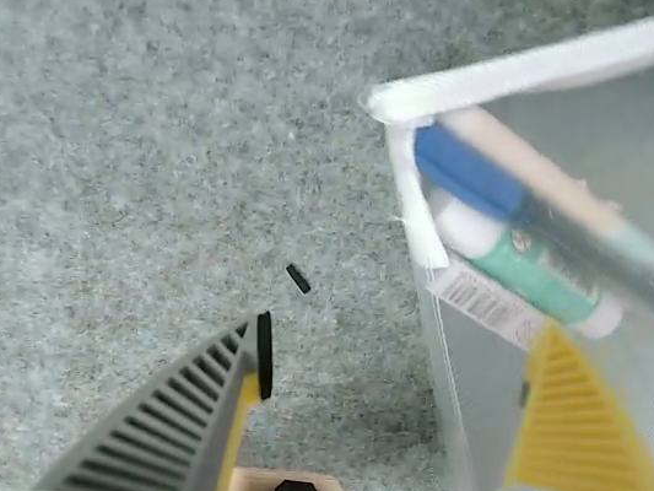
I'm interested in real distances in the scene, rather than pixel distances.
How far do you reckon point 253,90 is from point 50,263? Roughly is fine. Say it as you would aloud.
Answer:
ten centimetres
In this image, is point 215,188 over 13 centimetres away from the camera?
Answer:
yes
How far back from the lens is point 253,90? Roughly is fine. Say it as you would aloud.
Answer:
eighteen centimetres
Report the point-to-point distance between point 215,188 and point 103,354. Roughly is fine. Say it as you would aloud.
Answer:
eight centimetres
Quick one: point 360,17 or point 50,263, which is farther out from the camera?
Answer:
point 50,263
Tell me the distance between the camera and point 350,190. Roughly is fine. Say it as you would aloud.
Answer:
twenty centimetres
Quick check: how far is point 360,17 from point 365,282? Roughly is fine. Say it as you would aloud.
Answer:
nine centimetres
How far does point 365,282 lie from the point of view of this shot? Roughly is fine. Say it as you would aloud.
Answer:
twenty-one centimetres
